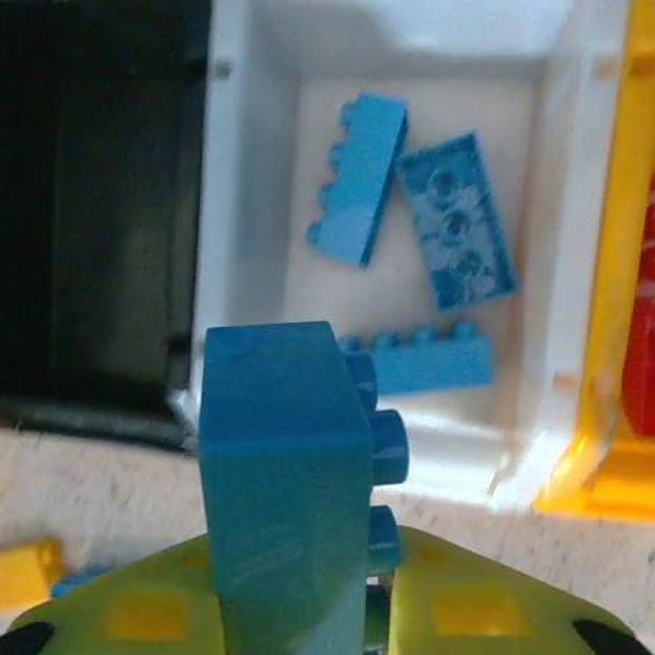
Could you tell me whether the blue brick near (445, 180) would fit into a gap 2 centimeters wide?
No
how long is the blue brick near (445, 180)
Roughly 6.3 centimeters
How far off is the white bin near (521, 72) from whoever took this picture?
Roughly 21.8 centimeters
